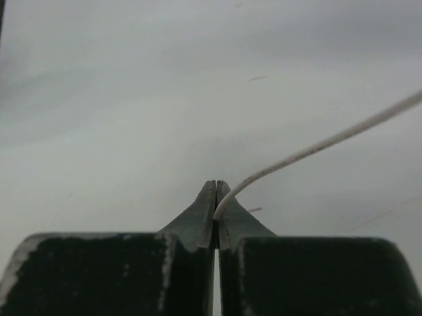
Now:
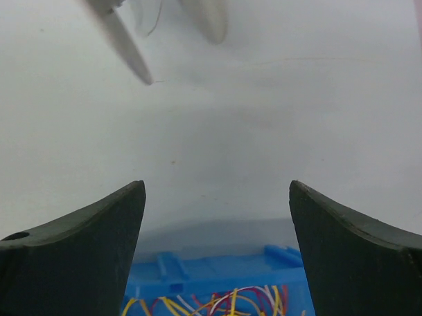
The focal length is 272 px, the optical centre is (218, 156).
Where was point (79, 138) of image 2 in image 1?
out of view
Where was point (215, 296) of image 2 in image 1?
out of view
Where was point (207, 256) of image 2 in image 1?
out of view
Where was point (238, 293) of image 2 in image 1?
out of view
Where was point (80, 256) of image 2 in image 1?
on the gripper
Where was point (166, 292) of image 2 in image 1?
out of view
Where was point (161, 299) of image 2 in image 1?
out of view
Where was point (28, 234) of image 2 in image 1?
on the gripper
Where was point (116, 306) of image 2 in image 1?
on the gripper
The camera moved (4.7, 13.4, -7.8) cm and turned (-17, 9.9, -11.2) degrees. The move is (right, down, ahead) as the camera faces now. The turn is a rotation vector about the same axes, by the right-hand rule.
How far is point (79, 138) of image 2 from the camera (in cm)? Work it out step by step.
In image 1: out of view, so can't triangulate
Depth by eye: about 31.2 cm
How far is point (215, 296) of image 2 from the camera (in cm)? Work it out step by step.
In image 1: out of view, so can't triangulate
Depth by eye: about 32.5 cm
